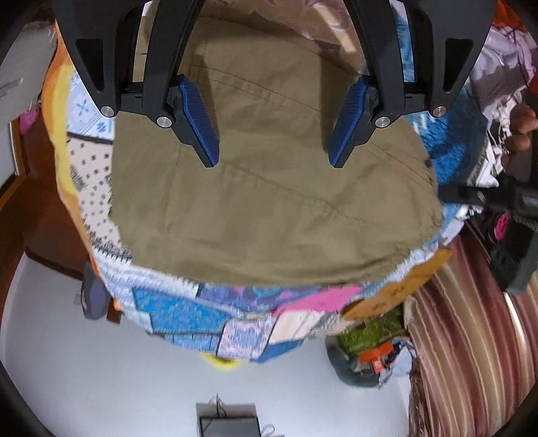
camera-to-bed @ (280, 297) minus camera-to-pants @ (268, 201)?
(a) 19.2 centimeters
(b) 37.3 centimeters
(a) 19.2 centimeters
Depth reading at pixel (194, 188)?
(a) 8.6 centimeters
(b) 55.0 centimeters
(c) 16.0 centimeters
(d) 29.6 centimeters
(c) 16.0 centimeters
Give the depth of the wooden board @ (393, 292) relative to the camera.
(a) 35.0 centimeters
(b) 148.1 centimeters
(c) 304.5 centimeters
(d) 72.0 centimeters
(d) 72.0 centimeters
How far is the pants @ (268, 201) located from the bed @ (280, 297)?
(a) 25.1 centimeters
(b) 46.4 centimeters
(a) 25.1 centimeters
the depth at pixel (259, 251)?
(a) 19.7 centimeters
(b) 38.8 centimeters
(a) 19.7 centimeters
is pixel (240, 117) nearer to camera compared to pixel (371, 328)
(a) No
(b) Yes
(b) Yes
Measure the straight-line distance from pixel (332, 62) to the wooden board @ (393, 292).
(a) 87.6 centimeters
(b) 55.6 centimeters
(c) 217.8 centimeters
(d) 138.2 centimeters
(a) 87.6 centimeters
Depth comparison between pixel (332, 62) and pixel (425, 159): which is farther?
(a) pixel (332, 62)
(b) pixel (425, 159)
(b) pixel (425, 159)
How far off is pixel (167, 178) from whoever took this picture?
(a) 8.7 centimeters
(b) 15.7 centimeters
(b) 15.7 centimeters
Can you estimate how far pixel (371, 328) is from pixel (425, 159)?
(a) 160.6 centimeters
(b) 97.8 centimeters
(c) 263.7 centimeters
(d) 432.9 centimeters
(a) 160.6 centimeters
